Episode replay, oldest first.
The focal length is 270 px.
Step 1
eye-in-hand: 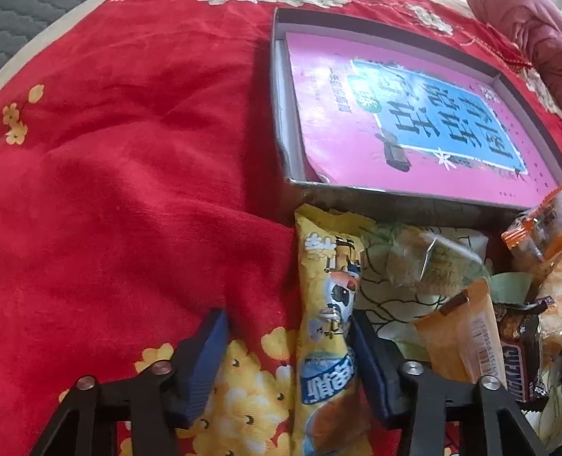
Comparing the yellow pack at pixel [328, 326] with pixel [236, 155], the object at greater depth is pixel [236, 155].
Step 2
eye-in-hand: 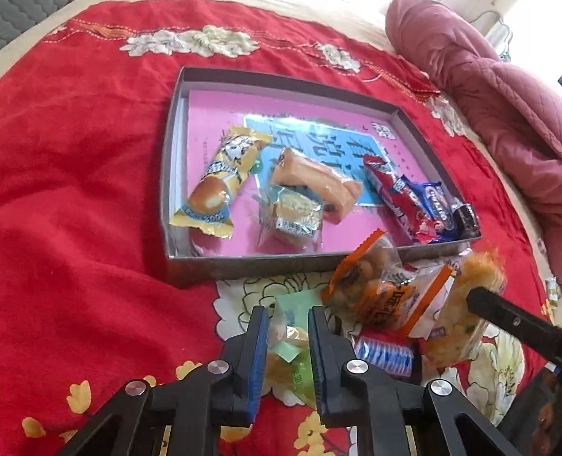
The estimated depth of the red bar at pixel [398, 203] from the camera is 23.2 cm.
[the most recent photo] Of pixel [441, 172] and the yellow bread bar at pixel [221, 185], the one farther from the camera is pixel [441, 172].
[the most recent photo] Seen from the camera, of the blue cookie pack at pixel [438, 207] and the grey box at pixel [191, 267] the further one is the blue cookie pack.
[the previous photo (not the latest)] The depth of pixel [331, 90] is 18.2 cm.
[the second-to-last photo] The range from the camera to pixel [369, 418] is 8.3 cm.
